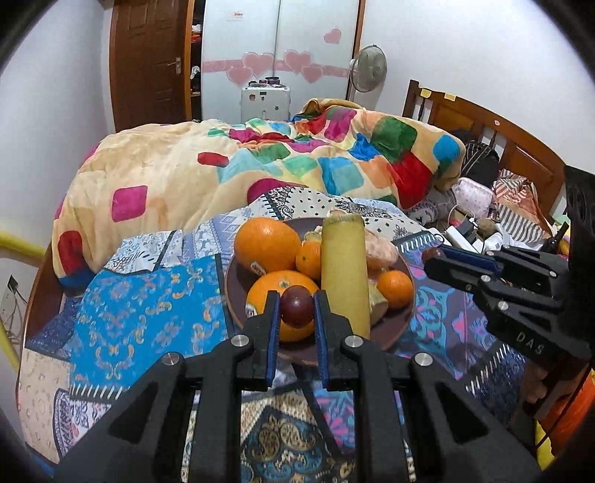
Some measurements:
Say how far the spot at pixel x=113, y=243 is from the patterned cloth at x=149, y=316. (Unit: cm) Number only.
29.2

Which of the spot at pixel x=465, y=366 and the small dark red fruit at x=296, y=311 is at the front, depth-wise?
small dark red fruit at x=296, y=311

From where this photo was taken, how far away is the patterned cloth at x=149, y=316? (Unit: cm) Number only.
18.8

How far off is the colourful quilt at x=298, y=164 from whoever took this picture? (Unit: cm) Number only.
54.6

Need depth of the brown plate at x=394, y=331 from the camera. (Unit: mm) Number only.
177

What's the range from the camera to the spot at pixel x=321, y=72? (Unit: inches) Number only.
65.1

